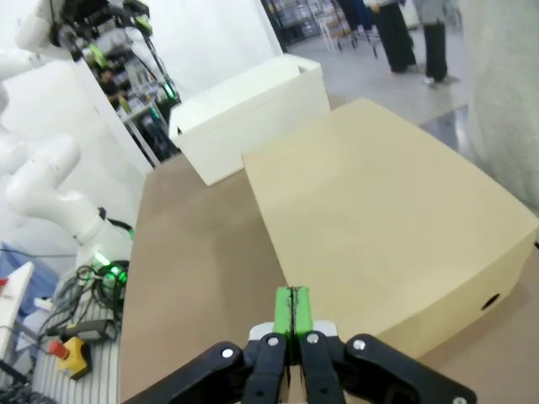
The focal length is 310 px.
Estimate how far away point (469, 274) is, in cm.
17.0
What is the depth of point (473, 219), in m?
0.194
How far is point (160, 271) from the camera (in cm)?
52.2
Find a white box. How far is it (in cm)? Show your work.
Position in the image: (243, 117)
Endpoints: (182, 151), (322, 74)
Size in the image = sqrt((322 - 182)**2 + (151 - 74)**2) = 160 px
True size ~ 32.1 cm
Distance from the camera = focal length * true size / size in the image = 310 * 32.1 / 160 = 62.2 cm
